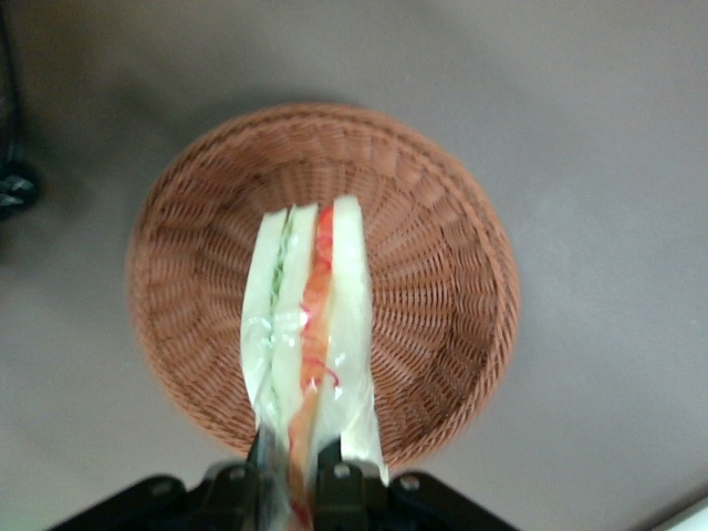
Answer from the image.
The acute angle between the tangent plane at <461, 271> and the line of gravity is 26 degrees.
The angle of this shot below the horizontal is 74 degrees.
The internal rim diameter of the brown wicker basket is 26.3 centimeters.
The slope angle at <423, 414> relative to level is 54 degrees.
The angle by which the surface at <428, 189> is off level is 58 degrees.
